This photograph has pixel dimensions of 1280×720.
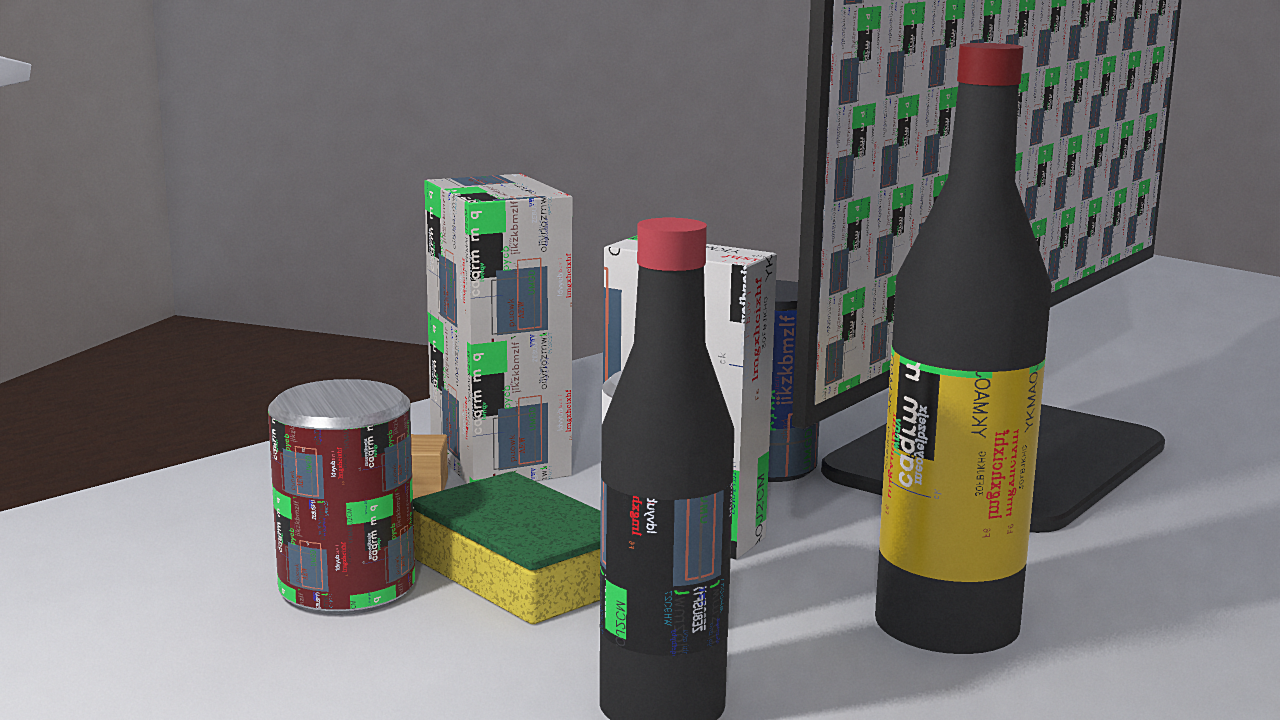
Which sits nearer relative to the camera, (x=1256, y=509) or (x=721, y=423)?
(x=721, y=423)

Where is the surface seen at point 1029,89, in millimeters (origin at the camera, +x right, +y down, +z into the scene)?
(246, -171, 993)

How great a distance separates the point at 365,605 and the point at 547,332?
0.785 ft

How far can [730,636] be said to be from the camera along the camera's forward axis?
0.814 metres

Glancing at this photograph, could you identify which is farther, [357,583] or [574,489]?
[574,489]

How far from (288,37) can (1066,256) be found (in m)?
3.352

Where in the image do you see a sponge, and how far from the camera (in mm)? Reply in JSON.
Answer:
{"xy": [512, 544], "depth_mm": 831}

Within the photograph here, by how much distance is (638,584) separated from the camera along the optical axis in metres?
0.700

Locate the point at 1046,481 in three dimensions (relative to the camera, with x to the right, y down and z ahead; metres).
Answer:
(0.261, 0.078, 1.009)

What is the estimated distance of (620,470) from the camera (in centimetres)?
69.0

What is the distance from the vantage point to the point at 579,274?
4015 mm

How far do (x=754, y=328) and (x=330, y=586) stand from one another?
270mm

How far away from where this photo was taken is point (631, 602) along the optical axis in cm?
70.4

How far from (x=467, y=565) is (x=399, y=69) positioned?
3334 millimetres

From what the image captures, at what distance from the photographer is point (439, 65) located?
13.105 feet

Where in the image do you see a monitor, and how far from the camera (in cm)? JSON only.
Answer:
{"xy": [902, 168], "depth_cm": 87.2}

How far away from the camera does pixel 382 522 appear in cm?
82.3

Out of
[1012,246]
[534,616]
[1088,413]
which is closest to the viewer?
[1012,246]

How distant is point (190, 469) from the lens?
1.035 m
